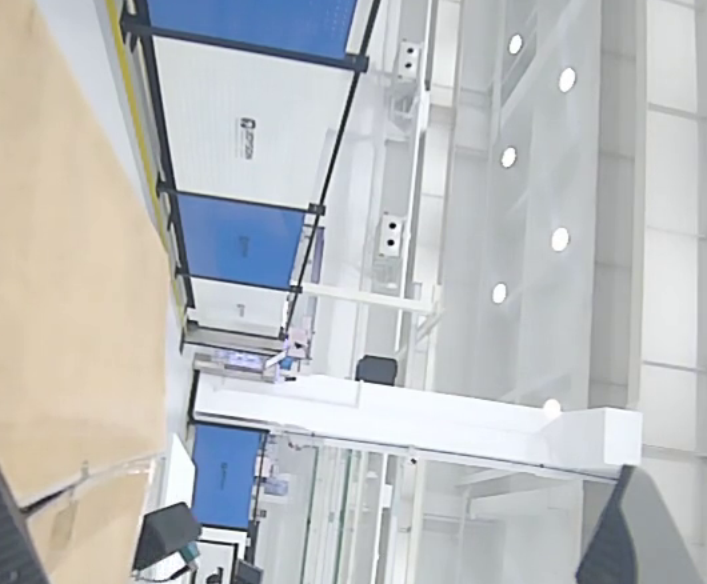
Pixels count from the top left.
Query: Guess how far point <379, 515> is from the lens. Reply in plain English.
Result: 6.8m or so.
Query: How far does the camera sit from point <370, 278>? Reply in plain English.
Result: Its depth is about 7.0m.
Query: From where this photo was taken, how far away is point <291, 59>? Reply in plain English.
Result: The depth is 3.2m.
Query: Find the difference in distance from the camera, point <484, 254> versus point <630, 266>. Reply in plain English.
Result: Close to 1.4m.
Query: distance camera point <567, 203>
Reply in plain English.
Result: Its depth is about 6.4m.
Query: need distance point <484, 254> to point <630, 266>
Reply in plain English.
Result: Straight line: 1.7m.
